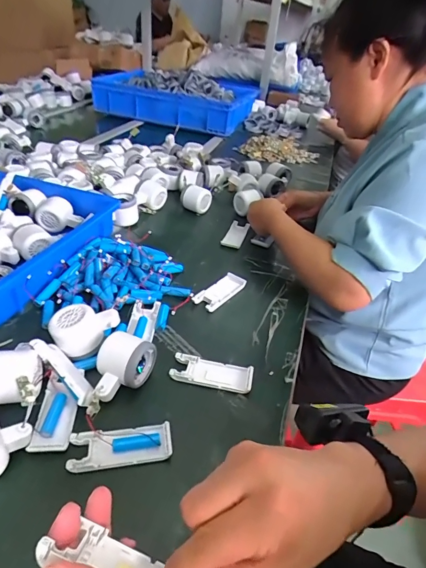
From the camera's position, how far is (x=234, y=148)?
4.525 ft

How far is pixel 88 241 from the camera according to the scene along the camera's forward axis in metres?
0.654

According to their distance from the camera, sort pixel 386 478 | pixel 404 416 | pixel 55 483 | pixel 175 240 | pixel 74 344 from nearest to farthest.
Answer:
pixel 386 478 < pixel 55 483 < pixel 74 344 < pixel 175 240 < pixel 404 416

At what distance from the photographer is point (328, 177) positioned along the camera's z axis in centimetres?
118.6

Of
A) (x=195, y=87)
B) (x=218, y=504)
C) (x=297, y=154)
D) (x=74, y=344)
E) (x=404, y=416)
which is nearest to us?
(x=218, y=504)

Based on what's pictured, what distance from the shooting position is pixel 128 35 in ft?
7.406

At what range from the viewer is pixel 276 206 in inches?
28.46

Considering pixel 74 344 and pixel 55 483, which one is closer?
pixel 55 483

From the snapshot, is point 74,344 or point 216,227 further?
point 216,227

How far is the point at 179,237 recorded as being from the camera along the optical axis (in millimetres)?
804

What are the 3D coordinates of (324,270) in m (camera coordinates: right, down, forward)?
(0.172, -0.021, 0.559)

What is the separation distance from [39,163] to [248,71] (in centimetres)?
185.3

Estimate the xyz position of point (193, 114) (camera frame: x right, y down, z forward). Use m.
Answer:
(-0.076, -0.667, 1.432)

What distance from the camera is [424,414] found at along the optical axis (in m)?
0.869

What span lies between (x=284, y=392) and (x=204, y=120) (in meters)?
1.255

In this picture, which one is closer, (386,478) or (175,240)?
(386,478)

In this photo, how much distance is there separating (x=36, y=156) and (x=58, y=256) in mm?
520

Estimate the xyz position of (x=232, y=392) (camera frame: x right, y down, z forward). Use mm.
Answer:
(25, 138, 463)

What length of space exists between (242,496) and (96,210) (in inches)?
25.47

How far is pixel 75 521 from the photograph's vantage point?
220mm

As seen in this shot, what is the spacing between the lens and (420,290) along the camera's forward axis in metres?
0.638

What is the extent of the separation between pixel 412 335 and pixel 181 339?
17.22 inches
